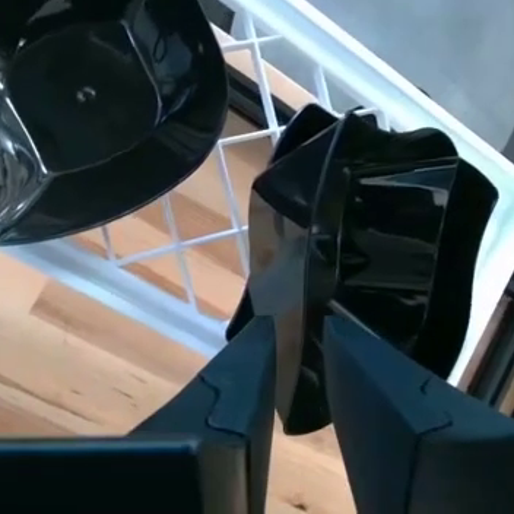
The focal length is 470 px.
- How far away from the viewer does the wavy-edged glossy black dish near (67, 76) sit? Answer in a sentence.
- Seen from the camera, the wavy-edged glossy black dish near (67, 76) lies at a depth of 152 millimeters.
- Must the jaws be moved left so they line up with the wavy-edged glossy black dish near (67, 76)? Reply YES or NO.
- YES
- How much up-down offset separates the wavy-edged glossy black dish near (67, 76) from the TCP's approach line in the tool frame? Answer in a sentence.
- In gripper coordinates, the vertical delta from the gripper's pointing axis to the wavy-edged glossy black dish near (67, 76) is 55 millimeters up.
